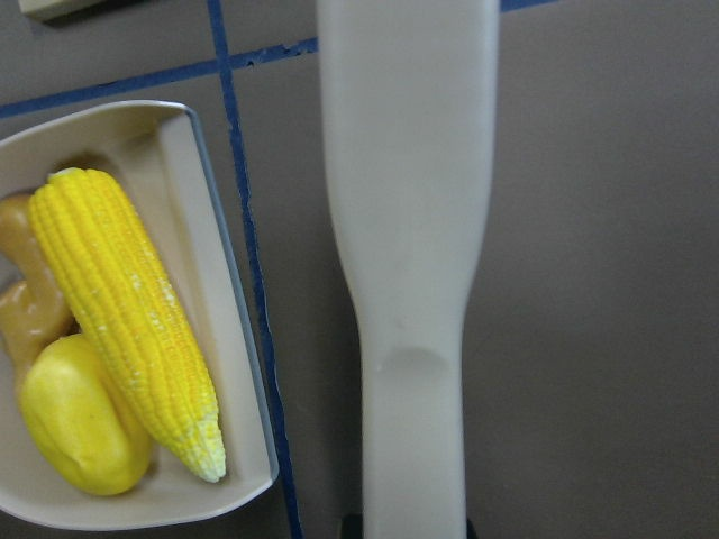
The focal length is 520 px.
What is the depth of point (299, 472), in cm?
41.0
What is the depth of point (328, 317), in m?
0.393
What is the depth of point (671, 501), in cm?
36.8
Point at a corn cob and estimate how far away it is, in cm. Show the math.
Location: (96, 244)
Edges: (59, 172), (214, 481)
Size in pixels = √((214 − 59)² + (481 − 172)²) = 346 px
Actual size ≈ 20.5 cm
Distance = focal length × actual size ÷ size in pixels = 520 × 20.5 ÷ 346 = 30.8 cm
